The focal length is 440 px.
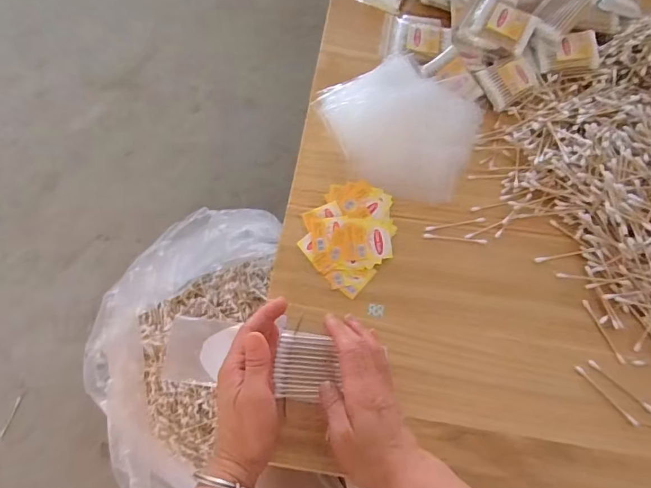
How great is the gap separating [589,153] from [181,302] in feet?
2.303

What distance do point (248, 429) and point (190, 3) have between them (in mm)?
1156

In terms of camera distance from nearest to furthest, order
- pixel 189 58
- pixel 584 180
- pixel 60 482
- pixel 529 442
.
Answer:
pixel 529 442 → pixel 584 180 → pixel 60 482 → pixel 189 58

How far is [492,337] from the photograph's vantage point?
1.490ft

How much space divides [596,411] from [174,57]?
117.7 centimetres

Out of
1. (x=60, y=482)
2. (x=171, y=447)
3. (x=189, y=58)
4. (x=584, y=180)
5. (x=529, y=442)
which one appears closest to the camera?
(x=529, y=442)

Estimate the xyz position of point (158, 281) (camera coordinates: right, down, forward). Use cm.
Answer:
(-28.9, 6.4, 76.5)

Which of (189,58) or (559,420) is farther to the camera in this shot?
(189,58)

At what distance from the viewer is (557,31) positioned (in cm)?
53.1

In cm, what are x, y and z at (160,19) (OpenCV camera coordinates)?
(-43.6, -59.3, 113.9)

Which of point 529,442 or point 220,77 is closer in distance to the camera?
point 529,442

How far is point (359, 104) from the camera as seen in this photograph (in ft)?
1.663

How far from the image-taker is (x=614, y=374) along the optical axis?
432 millimetres

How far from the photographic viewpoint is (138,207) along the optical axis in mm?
1036

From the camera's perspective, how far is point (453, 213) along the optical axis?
501mm

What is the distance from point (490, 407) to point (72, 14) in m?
1.539

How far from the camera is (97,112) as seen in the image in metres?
1.135

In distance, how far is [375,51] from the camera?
551mm

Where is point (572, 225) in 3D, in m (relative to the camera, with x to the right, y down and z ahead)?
(0.276, -0.021, 0.491)

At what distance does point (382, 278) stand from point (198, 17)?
1.018 m

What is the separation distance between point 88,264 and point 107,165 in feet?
0.845

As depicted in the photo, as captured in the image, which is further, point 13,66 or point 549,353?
point 13,66

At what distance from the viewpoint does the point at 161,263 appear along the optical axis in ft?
2.479
